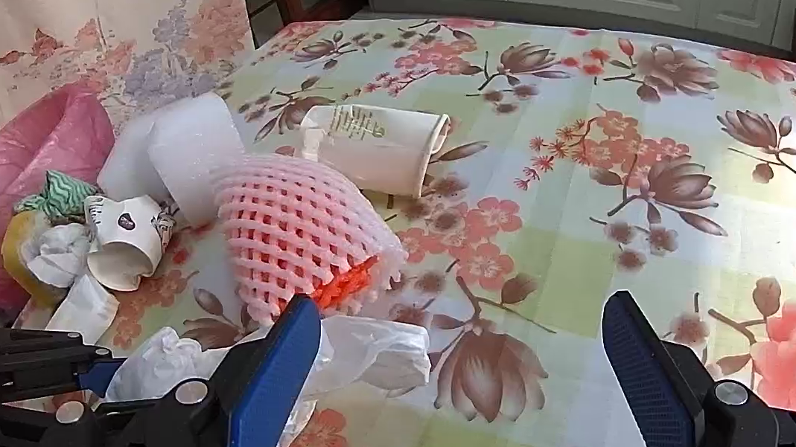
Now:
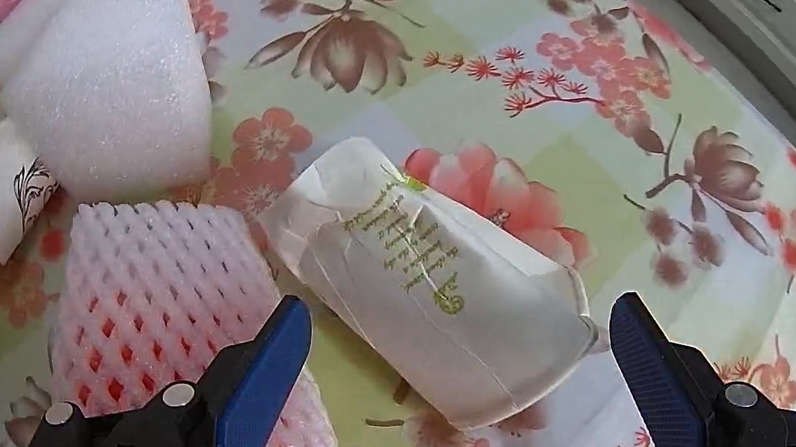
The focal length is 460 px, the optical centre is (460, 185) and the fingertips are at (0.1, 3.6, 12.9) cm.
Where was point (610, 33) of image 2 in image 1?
[433, 40]
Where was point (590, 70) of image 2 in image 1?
[428, 60]
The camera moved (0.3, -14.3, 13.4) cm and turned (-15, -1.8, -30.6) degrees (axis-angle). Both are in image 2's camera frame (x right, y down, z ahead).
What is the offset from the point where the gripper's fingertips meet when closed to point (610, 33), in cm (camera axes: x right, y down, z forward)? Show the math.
Match in image 1: (433, 40)
Lens distortion: large, but it mostly cancels out here
With the camera's turn undone = (433, 40) rotated by (15, 1.8, 30.6) degrees = (566, -91)
Disparity in y = -91 - 33 = -124 px
Pixels from centre = -91 - 185 = -276 px
Depth = (focal length · move down - pixels from centre · move ahead) / disparity = (460 · (-14.3) - (-276) · 13.4) / (-124) = (-6578 - (-3698.4)) / (-124) = -2879.6 / (-124) = 23.2 cm
Right of the camera ≈ 8.2 cm
Down from the camera ≈ -8.3 cm
Offset = (right, down, depth) - fingertips = (8.2, -8.3, 23.2) - (0.1, 3.6, 12.9) = (8.1, -11.9, 10.3) cm
Between the fingers? no
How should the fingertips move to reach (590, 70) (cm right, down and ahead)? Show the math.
Match in image 1: (428, 60)
Lens distortion: small
With the camera's turn undone = (428, 60) rotated by (15, 1.8, 30.6) degrees = (549, -72)
Disparity in y = -72 - 70 = -142 px
Pixels from centre = -72 - 185 = -257 px
Depth = (focal length · move down - pixels from centre · move ahead) / disparity = (460 · (-14.3) - (-257) · 13.4) / (-142) = (-6578 - (-3443.8)) / (-142) = -3134.2 / (-142) = 22.1 cm
Right of the camera ≈ 6.5 cm
Down from the camera ≈ -5.8 cm
Offset = (right, down, depth) - fingertips = (6.5, -5.8, 22.1) - (0.1, 3.6, 12.9) = (6.4, -9.4, 9.2) cm
Between the fingers? no
